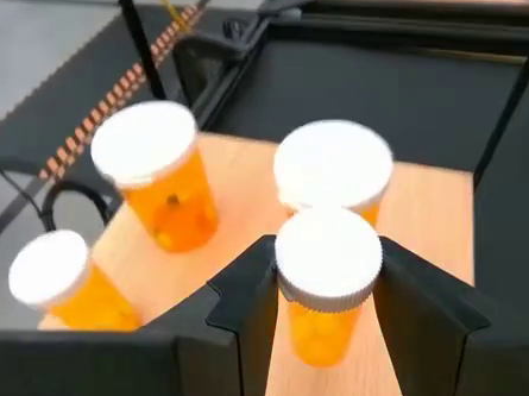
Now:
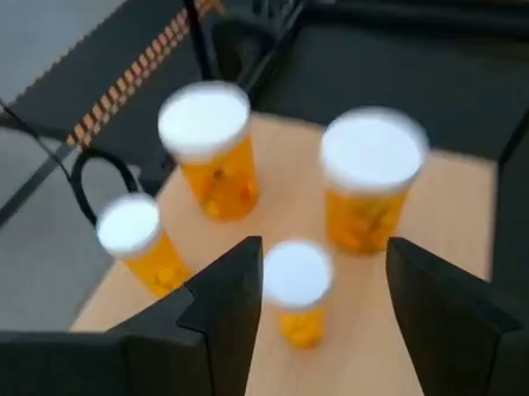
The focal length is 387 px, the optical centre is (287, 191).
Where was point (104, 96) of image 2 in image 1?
[78, 128]
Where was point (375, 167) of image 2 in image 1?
[336, 182]
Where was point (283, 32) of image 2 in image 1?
[246, 51]
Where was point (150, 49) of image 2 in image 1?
[123, 79]
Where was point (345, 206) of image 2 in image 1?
hidden
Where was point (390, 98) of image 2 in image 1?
[359, 111]
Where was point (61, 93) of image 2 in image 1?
[32, 127]
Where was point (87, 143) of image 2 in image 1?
[60, 176]
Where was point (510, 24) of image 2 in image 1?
[475, 33]
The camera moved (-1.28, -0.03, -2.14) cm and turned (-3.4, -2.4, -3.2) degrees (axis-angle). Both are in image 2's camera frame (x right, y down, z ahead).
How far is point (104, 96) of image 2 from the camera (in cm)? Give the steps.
Match in image 1: (78, 128)
Lens distortion: small
With the camera's turn undone = (78, 128) rotated by (3.4, 2.4, 3.2) degrees = (100, 95)
Shift in x = 100 - 104 = -4 px, too small to triangulate
Depth by eye ~ 175.4 cm
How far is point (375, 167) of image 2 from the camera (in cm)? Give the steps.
Match in image 1: (336, 182)
Lens distortion: small
With the camera's turn undone = (336, 182) rotated by (3.4, 2.4, 3.2) degrees = (354, 162)
Shift in x = 354 - 375 = -21 px
Pixels from centre = 354 - 287 = 67 px
Depth = (focal length * move right - pixels from centre * move ahead) / shift = (387 * (-1.28) - 67 * (-2.14)) / (-21) = (-495.36 - (-143.38)) / (-21) = -351.98 / (-21) = 16.8 cm
